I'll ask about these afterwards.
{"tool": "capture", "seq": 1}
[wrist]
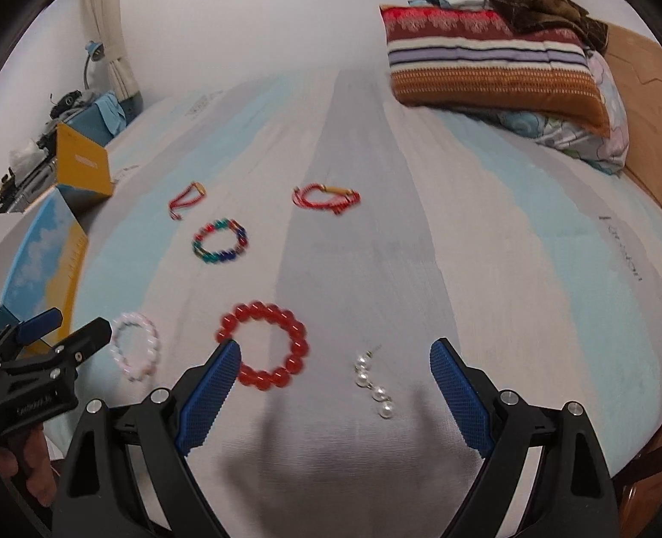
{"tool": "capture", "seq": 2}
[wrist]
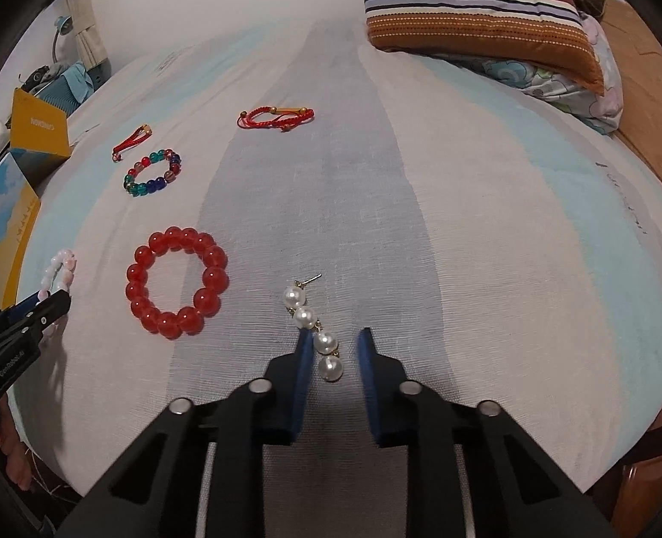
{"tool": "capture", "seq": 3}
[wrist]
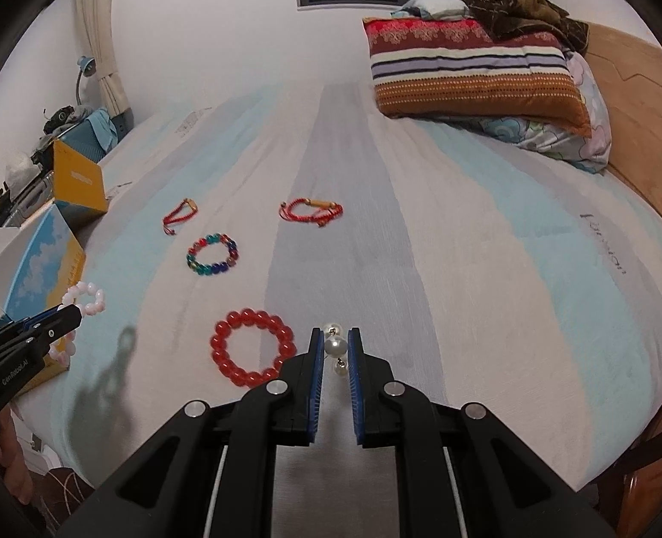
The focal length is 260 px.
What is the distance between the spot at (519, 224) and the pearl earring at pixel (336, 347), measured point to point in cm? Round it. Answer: 32cm
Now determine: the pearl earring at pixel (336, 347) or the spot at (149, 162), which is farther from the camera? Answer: The spot at (149, 162)
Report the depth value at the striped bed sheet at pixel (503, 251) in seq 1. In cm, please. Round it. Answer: 24cm
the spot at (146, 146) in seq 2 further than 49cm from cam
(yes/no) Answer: No
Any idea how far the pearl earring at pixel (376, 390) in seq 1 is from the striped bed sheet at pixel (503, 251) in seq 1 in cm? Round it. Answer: 20cm
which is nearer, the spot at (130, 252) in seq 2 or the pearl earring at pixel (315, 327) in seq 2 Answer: The pearl earring at pixel (315, 327) in seq 2
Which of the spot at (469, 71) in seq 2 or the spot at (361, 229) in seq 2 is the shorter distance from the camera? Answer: The spot at (361, 229) in seq 2
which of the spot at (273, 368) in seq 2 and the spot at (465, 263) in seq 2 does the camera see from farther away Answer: The spot at (465, 263) in seq 2
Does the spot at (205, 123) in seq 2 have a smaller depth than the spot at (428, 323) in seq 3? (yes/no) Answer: No
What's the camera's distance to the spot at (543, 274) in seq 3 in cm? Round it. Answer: 23cm
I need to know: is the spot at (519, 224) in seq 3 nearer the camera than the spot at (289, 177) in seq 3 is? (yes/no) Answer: Yes
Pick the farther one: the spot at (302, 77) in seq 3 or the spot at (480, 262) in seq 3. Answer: The spot at (302, 77) in seq 3
